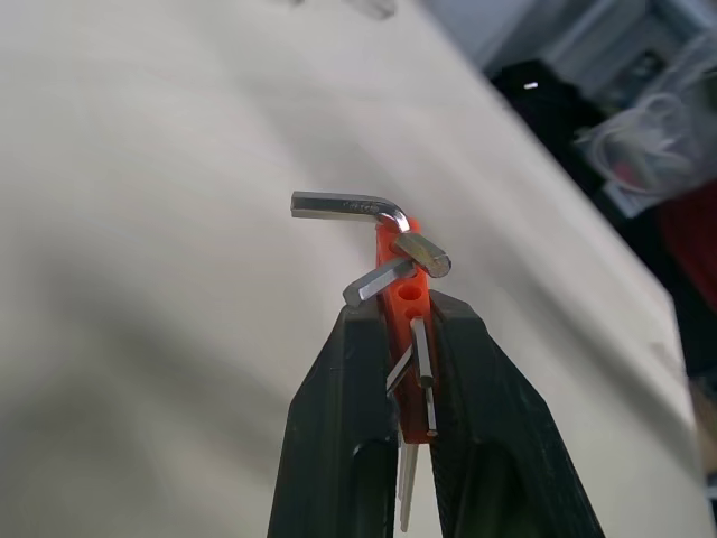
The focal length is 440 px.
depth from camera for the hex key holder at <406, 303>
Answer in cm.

8.5 cm

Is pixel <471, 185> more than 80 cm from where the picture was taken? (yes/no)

no

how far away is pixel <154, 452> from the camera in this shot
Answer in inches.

4.2 in

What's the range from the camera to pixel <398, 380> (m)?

0.077 m

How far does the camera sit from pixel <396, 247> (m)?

0.090 m

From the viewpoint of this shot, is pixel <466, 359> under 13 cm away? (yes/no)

yes

